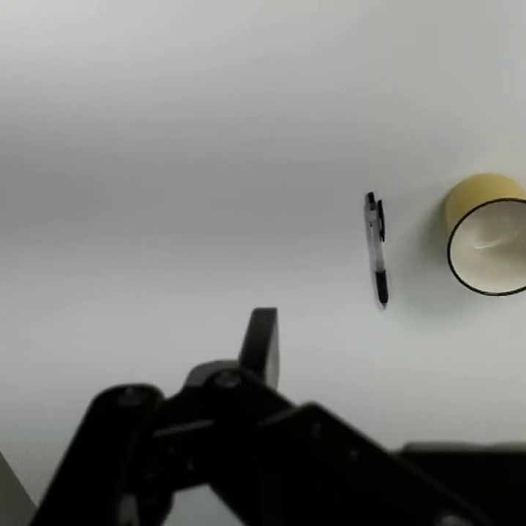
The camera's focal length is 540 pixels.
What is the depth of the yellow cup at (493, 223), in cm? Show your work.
True span ≈ 11.7 cm
Edge pixels: (472, 177), (523, 290)
Span in the image = √((523 − 472)² + (290 − 177)²) = 124 px
Depth = focal length × true span / span in the image = 540 × 11.7 / 124 = 51.0 cm
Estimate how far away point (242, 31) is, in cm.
48.1
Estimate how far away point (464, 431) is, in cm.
71.6
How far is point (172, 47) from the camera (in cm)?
49.2
